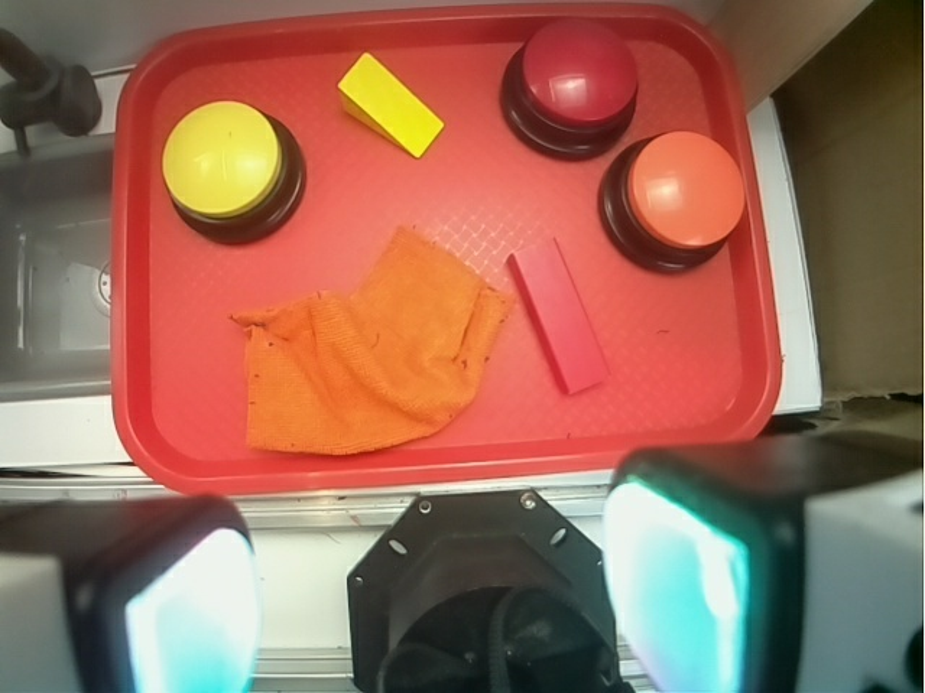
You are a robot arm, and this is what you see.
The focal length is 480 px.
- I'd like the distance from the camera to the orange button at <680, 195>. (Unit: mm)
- Around 278 mm
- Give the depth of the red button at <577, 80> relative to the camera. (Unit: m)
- Around 0.279 m
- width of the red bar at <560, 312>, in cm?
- Around 3.2 cm
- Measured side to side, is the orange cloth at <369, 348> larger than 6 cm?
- Yes
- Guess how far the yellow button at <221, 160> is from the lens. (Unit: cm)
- Around 26.8 cm
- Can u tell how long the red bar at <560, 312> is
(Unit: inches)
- Around 3.6 in
